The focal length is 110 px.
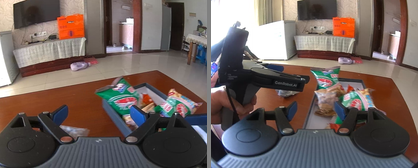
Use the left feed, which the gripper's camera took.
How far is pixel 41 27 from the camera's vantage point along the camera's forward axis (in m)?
1.640

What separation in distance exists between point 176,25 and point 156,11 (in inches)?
72.55

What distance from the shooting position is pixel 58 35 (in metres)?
1.845

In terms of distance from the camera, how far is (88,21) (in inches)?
74.52

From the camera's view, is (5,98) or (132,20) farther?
(132,20)

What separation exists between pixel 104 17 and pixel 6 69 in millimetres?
2032

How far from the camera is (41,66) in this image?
1628 mm

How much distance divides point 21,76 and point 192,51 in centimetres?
473.1

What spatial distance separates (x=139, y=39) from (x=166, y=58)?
85.1 centimetres

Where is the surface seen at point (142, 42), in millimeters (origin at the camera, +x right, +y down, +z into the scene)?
(1017, -1066, 2628)

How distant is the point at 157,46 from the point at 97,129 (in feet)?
10.817

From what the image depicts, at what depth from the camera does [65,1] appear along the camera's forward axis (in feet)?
5.152

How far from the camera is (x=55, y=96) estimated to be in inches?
14.78

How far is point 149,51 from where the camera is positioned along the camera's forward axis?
281.2 centimetres

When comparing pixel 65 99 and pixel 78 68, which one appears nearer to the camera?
pixel 65 99

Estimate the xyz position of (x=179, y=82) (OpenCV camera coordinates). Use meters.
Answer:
(1.134, -0.016, 1.382)

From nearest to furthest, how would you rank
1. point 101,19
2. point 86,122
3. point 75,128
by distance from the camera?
point 75,128 < point 86,122 < point 101,19

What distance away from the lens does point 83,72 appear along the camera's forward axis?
1.674 metres

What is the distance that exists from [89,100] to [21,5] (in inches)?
87.36

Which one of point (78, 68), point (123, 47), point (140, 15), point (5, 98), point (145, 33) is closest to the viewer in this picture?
point (5, 98)

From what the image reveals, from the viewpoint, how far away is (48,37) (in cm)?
175.1

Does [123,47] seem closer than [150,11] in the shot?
No

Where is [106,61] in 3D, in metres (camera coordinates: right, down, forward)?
(0.067, -0.442, 2.126)
